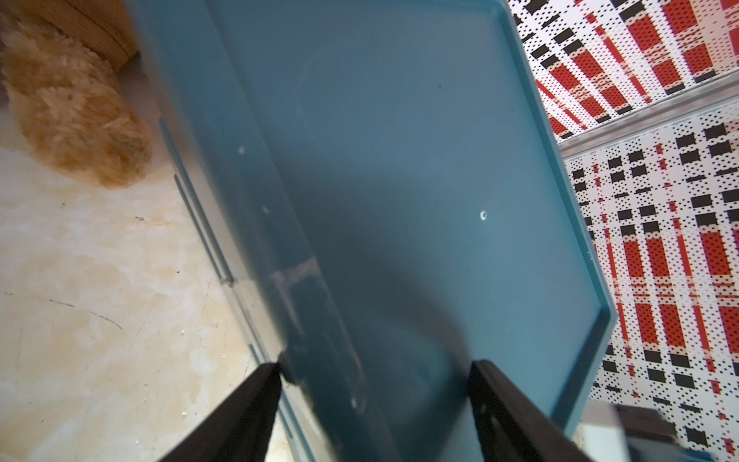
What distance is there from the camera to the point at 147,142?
0.648ft

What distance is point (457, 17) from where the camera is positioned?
0.136 m

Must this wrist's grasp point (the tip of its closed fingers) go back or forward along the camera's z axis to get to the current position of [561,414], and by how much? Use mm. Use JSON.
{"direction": "forward", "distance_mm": 28}

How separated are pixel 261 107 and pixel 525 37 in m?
0.492

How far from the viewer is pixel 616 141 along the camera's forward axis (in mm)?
570

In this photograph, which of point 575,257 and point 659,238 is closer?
point 575,257

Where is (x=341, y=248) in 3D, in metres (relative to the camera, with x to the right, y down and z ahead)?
(-0.008, 0.005, 0.077)

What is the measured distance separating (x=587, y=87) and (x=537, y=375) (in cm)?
56.7

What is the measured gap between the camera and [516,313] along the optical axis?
12.3 cm

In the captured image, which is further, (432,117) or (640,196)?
(640,196)

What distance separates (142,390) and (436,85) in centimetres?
29.3

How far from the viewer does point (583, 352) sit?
152 millimetres

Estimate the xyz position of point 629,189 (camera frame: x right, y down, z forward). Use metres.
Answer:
(0.552, -0.078, 0.547)

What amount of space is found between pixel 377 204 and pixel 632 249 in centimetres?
70.4

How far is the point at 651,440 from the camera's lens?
0.146 m

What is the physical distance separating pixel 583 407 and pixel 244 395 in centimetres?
15.6

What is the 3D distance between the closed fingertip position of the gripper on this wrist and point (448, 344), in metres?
0.031

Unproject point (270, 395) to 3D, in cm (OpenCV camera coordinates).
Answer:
(-3.3, 5.2, 8.6)

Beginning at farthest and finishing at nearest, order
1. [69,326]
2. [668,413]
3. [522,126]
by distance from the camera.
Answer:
[668,413] → [69,326] → [522,126]

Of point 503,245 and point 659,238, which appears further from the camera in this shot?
point 659,238

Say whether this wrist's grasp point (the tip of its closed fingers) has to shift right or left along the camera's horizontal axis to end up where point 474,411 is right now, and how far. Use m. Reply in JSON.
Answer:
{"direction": "right", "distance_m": 0.037}

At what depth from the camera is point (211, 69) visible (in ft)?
0.198

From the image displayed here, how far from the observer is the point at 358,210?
0.268 feet

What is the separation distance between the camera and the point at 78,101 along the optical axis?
6.82 inches

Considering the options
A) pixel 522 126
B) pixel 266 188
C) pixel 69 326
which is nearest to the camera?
pixel 266 188

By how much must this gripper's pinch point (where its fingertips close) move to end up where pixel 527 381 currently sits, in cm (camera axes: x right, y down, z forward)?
(7.3, 1.6, 2.4)

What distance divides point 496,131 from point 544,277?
0.262ft
